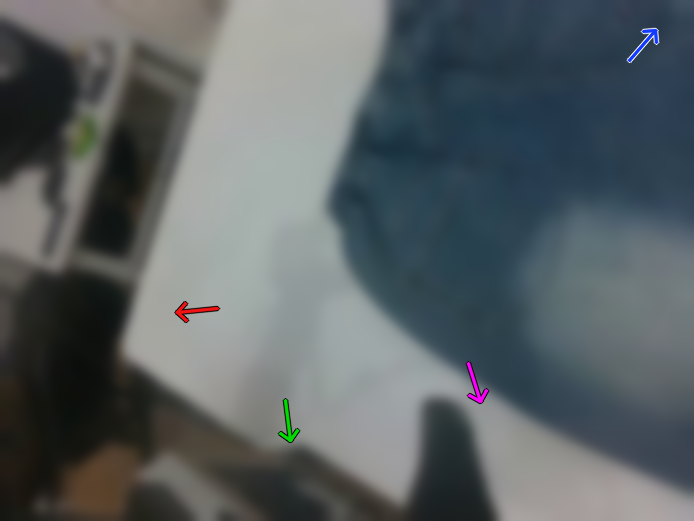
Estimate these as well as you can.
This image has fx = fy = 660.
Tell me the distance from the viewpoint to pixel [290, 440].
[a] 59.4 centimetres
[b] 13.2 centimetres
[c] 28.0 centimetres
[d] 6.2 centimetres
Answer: [a] 59.4 centimetres
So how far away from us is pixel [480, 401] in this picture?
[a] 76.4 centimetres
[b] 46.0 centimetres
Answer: [b] 46.0 centimetres
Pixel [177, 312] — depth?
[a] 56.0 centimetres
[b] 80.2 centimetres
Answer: [b] 80.2 centimetres
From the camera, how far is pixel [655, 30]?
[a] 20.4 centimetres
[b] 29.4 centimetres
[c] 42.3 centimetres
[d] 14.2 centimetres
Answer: [c] 42.3 centimetres
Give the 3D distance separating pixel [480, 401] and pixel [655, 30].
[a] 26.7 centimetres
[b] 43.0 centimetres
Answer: [a] 26.7 centimetres
